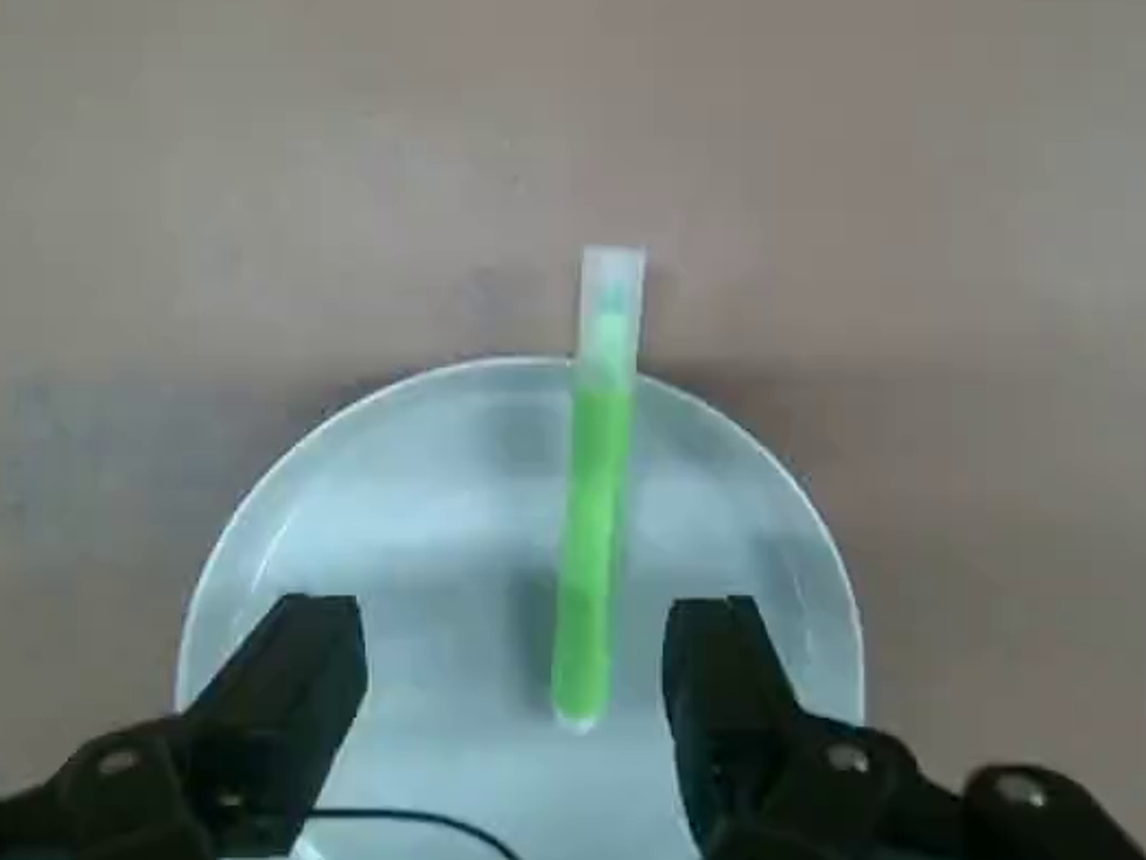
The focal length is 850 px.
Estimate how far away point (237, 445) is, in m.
0.23
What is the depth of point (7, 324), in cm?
22.9
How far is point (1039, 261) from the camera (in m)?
0.25
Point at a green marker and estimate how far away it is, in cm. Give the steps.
Position in the image: (598, 482)
Edges: (579, 729), (615, 247)
Size in pixels = sqrt((615 - 579)^2 + (729 - 247)^2) = 483 px
Real size ≈ 13.5 cm
Depth = focal length * real size / size in pixels = 850 * 13.5 / 483 = 23.8 cm
